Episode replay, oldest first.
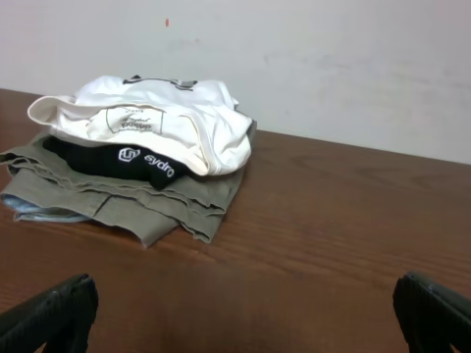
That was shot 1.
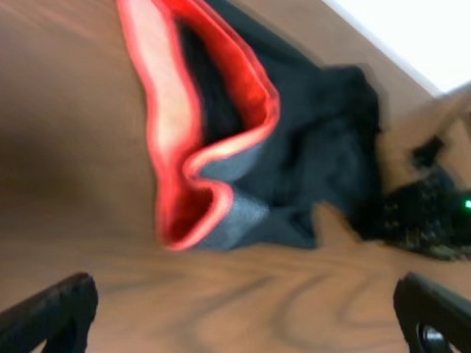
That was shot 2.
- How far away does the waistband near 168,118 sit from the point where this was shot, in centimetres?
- 27.4 centimeters
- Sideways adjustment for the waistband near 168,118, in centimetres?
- left 6.8 centimeters
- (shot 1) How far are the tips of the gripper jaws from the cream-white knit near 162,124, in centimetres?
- 27.9 centimeters
